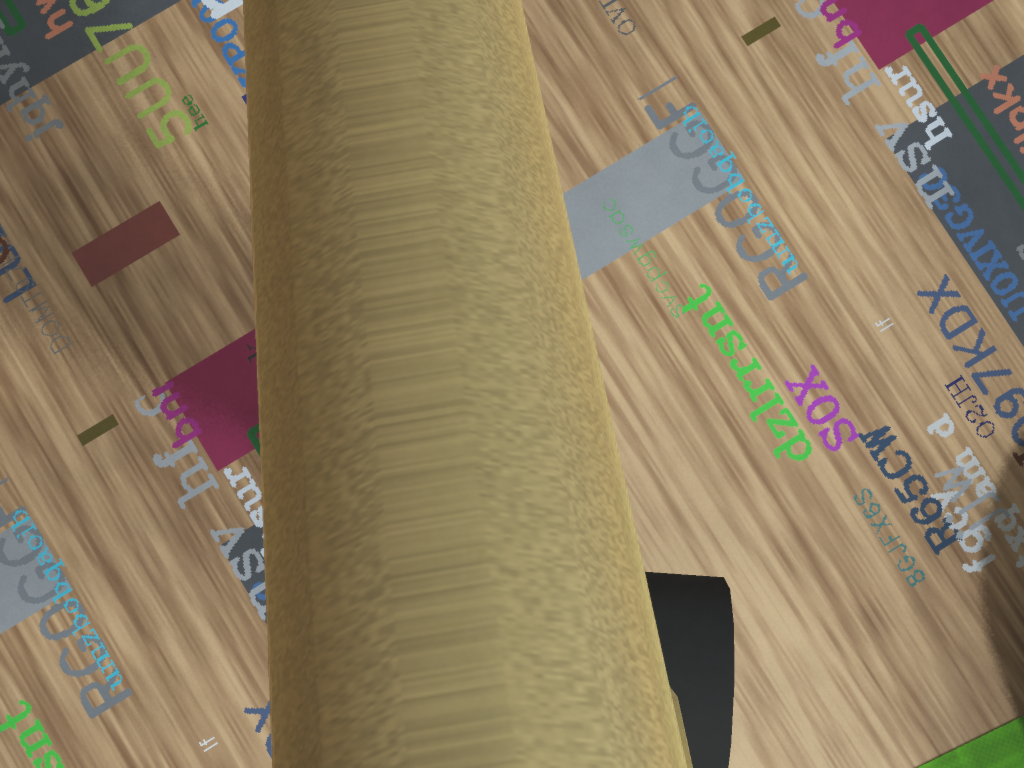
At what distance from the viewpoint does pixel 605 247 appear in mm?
625

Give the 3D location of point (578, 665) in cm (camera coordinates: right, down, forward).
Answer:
(0.7, 3.1, 19.2)

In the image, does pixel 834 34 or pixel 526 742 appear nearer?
pixel 526 742

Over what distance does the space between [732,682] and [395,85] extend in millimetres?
201

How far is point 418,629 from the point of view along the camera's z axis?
193 millimetres

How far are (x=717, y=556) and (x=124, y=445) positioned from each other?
0.21m

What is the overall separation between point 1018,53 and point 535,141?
1.388 ft

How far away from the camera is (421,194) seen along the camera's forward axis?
0.24 metres

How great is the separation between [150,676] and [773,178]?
0.930 ft

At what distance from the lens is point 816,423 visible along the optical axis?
61.6cm

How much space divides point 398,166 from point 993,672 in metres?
0.42

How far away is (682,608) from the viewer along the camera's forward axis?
16.47 inches

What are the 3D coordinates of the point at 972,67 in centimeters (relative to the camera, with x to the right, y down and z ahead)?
(16.9, -11.6, 63.5)

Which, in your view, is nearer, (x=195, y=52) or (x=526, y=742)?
(x=526, y=742)

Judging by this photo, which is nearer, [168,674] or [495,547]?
[495,547]

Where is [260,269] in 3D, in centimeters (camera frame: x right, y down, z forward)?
(-3.6, -1.7, 25.1)

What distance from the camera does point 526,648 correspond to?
192 mm

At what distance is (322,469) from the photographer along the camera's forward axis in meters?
0.21

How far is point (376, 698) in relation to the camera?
0.19 meters

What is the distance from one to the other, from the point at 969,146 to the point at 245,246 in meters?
0.27

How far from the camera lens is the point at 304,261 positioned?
23.9 centimetres
